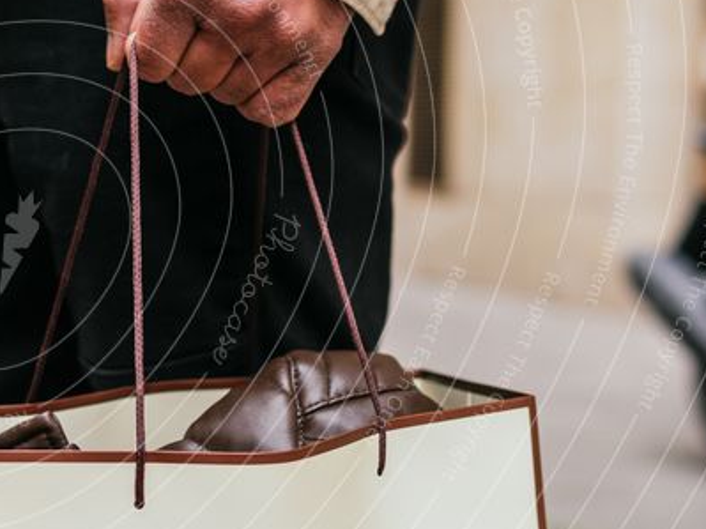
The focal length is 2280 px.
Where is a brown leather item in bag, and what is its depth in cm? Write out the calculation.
Position in the image: (305, 404)
Endpoints: (163, 446), (414, 383)
Size in the image = √((414 - 163)² + (446 - 383)²) = 259 px
Actual size ≈ 12.8 cm
Depth = focal length × actual size / size in the image = 2280 × 12.8 / 259 = 112.7 cm
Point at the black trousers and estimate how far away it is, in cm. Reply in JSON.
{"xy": [41, 151], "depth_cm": 123.9}
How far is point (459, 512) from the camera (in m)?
1.113
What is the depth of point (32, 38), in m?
1.241
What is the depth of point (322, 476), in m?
1.069
